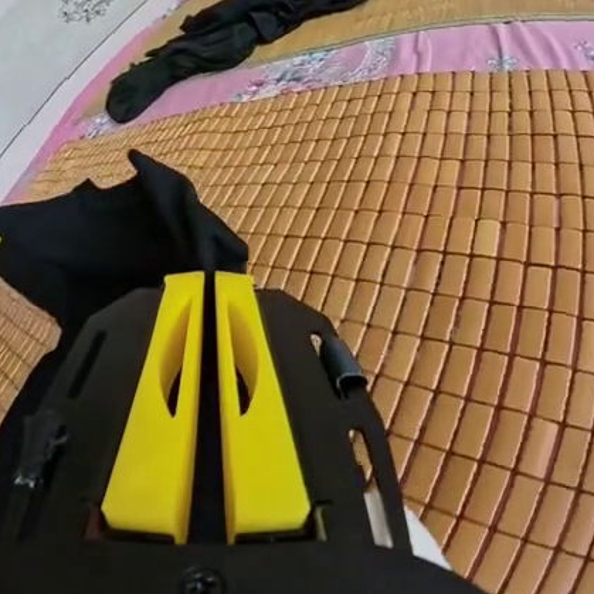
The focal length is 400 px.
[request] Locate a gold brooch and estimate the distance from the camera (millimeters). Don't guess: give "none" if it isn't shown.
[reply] none
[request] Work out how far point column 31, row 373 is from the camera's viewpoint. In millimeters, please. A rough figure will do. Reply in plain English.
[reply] It's about 464mm away.
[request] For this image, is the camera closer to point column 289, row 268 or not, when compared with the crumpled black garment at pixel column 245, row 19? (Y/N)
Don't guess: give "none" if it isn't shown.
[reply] Y
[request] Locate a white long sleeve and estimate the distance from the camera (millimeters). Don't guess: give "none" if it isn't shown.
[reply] none
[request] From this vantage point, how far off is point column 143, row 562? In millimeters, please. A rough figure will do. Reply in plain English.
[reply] Point column 143, row 562 sits about 46mm away.
